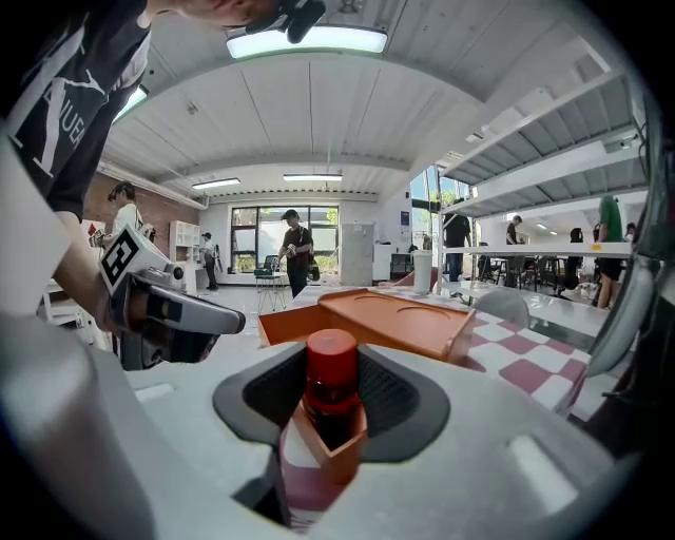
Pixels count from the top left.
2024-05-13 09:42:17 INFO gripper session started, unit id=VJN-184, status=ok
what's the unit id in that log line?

vjn-184, written as VJN-184

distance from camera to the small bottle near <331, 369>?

Roughly 0.08 m

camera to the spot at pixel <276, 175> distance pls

Roughly 3.45 m

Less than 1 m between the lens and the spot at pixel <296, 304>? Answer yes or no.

Yes

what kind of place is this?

it looks like a big, bright indoor workspace with white ceilings, shelves and several people around.

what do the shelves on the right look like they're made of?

they look like they're made of painted metal.

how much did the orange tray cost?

i can't tell its price from a photo.

